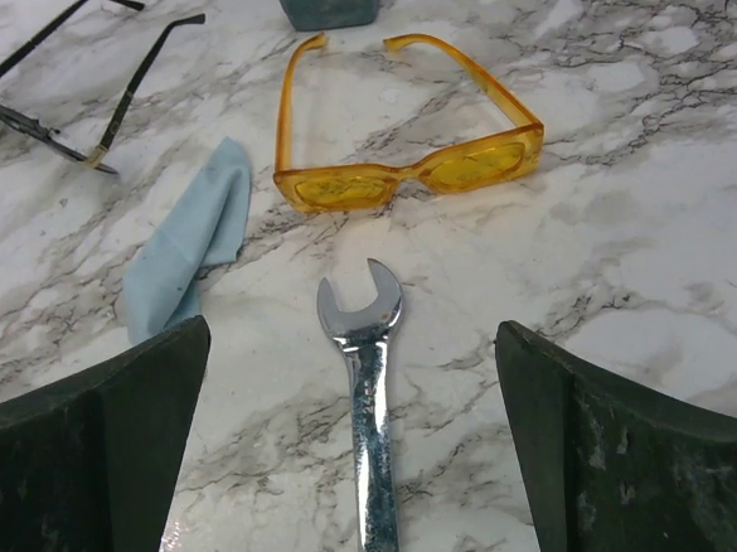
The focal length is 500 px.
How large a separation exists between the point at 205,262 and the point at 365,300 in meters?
0.10

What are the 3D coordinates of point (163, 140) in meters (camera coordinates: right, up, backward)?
(-0.148, 0.098, -0.353)

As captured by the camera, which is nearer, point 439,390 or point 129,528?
point 129,528

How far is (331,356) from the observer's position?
0.873 feet

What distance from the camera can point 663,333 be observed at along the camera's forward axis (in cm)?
23.6

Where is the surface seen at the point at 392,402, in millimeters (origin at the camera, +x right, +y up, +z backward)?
(12, -64, -250)

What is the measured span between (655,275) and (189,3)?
1.338ft

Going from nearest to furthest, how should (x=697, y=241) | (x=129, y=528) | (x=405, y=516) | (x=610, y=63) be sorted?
(x=129, y=528) < (x=405, y=516) < (x=697, y=241) < (x=610, y=63)

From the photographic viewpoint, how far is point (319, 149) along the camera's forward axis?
32.2 centimetres

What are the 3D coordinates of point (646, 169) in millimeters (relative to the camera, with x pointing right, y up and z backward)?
(154, 59, -271)

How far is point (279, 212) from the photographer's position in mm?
309

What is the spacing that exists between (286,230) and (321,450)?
13.1 cm

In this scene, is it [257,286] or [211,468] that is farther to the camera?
[257,286]

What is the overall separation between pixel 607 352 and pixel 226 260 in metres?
0.22

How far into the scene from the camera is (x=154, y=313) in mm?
269

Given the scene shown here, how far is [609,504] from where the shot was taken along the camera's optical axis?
0.08 m

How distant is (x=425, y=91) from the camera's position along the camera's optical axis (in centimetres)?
32.3

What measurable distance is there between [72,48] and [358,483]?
427 mm

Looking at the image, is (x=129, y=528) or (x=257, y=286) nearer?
(x=129, y=528)

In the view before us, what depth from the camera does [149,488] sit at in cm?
11.2

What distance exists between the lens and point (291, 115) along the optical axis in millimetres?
337

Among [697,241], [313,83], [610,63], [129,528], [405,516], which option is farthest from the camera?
[313,83]

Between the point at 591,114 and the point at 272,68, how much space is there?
0.22 meters
